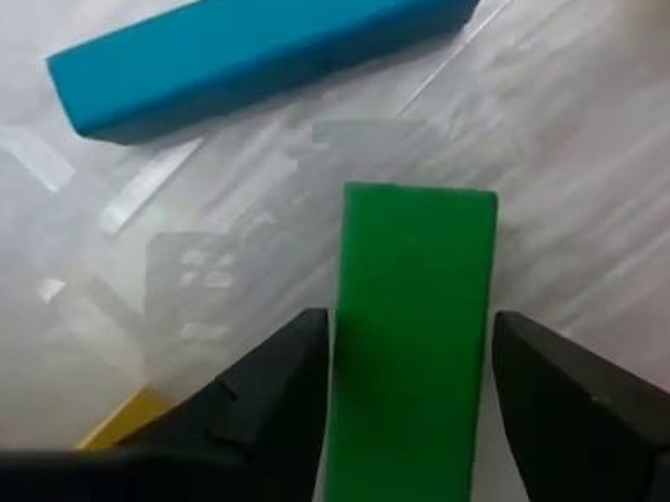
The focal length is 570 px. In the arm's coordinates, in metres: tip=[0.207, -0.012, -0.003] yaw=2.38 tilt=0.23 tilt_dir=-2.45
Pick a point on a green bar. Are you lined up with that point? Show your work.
Green bar: at (411, 338)
Where the gripper would land: (417, 329)
Offset right in the picture ≈ -0.003 m
Offset up in the picture ≈ 0.004 m
Picture right, in the arm's axes = (cos(yaw), sin(yaw)) = (cos(2.38), sin(2.38)) = (-0.724, 0.690)
Picture up, in the arm's axes = (-sin(yaw), cos(yaw)) = (-0.690, -0.724)
Move = offset right * picture right + offset up * picture up = -0.003 * (-0.724, 0.690) + 0.004 * (-0.690, -0.724) = (-0.001, -0.005) m
Goal = tip + move = (0.207, -0.012) + (-0.001, -0.005) = (0.206, -0.017) m
Length of the move = sqrt((-0.001)^2 + (-0.005)^2) = 0.005 m
Lined up (within 0.02 m)? 0.005 < 0.02, so yes
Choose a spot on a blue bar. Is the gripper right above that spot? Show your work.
Blue bar: at (267, 30)
Where the gripper would land: (417, 329)
Offset right in the picture ≈ -0.026 m
Offset up in the picture ≈ 0.052 m
Picture right, in the arm's axes = (cos(yaw), sin(yaw)) = (cos(2.38), sin(2.38)) = (-0.724, 0.690)
Picture up, in the arm's axes = (-sin(yaw), cos(yaw)) = (-0.690, -0.724)
Move = offset right * picture right + offset up * picture up = -0.026 * (-0.724, 0.690) + 0.052 * (-0.690, -0.724) = (-0.017, -0.056) m
Goal = tip + move = (0.207, -0.012) + (-0.017, -0.056) = (0.190, -0.068) m
Length of the move = sqrt((-0.017)^2 + (-0.056)^2) = 0.059 m
Lined up (within 0.02 m)? 0.059 >= 0.02, so no
